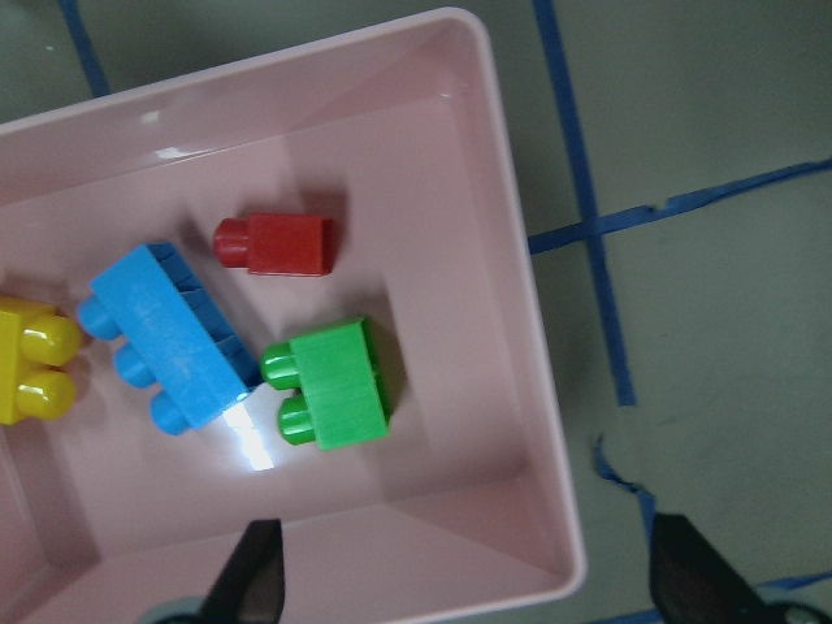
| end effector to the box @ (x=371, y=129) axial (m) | 0.18 |
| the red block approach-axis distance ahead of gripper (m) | 0.16 |
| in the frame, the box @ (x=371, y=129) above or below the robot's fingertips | above |
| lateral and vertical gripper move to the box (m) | left 0.04 / up 0.14 |
